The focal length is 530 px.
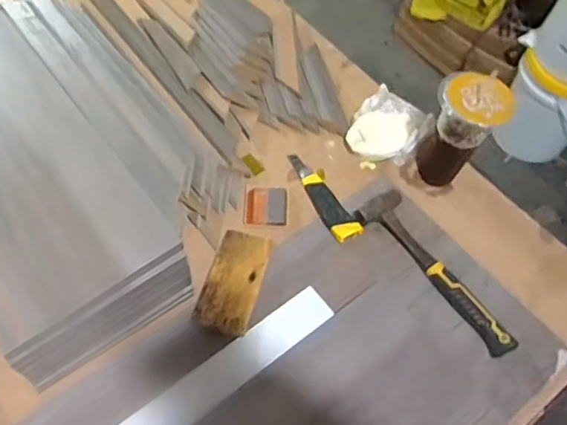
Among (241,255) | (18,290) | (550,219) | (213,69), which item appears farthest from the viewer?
(550,219)

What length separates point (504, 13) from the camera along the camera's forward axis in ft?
6.45

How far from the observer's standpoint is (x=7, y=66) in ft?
2.52

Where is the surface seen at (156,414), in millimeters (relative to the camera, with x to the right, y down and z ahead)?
(-156, 247, 648)

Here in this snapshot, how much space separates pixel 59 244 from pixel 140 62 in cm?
40.7

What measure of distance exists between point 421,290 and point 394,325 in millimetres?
69

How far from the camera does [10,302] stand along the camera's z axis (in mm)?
594

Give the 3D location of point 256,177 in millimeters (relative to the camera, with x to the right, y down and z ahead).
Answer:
(-43, -57, 860)

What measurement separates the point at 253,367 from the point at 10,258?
1.069 ft

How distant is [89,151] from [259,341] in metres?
0.34

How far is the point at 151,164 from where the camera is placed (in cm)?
71.5

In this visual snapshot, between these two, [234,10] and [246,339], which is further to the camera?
[234,10]

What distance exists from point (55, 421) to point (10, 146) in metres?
0.37

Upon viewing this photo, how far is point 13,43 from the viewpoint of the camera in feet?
2.59

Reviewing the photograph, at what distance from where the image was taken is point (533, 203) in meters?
2.04

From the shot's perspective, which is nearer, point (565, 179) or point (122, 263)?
point (122, 263)

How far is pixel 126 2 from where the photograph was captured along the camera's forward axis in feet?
3.36

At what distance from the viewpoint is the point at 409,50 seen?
215.0 cm

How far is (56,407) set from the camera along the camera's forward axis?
673 millimetres

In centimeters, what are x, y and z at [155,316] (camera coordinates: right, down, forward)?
(-17.8, 14.5, 73.4)

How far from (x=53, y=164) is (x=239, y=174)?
0.27 metres

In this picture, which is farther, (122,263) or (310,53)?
(310,53)

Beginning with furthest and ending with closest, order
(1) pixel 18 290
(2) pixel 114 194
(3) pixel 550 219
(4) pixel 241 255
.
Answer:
(3) pixel 550 219 > (4) pixel 241 255 > (2) pixel 114 194 > (1) pixel 18 290
